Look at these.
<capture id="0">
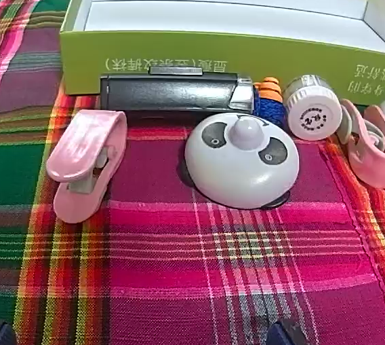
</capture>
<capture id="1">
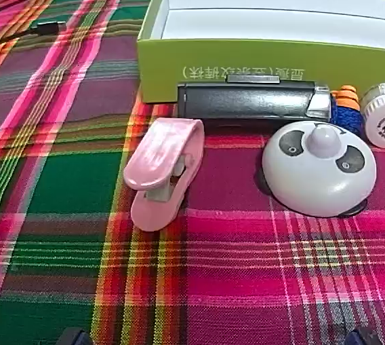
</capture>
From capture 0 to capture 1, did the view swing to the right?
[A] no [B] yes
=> A
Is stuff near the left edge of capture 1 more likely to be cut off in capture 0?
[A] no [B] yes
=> B
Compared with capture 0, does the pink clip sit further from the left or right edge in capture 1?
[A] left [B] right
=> A
